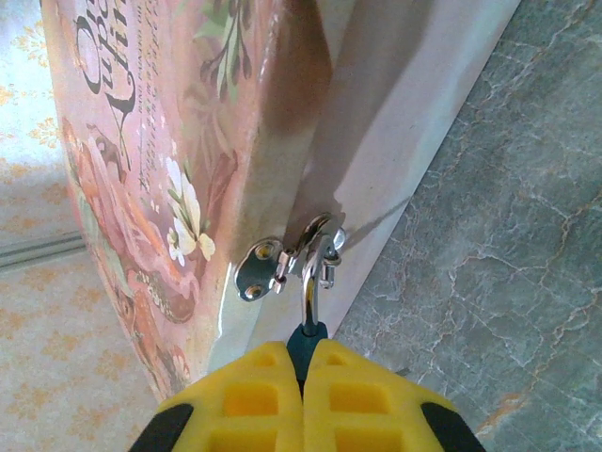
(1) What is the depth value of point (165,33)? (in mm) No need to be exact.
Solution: Maybe 87 mm.
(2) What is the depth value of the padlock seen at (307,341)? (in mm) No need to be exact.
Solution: Maybe 94 mm.
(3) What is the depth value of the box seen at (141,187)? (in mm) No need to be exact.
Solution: Maybe 126 mm.
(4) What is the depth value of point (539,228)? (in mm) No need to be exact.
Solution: Maybe 113 mm.
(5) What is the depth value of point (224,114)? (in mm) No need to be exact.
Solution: Maybe 75 mm.
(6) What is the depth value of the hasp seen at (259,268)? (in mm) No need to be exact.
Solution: Maybe 94 mm.
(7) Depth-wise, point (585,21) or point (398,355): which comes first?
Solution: Pretty sure it's point (585,21).
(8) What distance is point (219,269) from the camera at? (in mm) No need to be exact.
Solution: Looks like 94 mm.
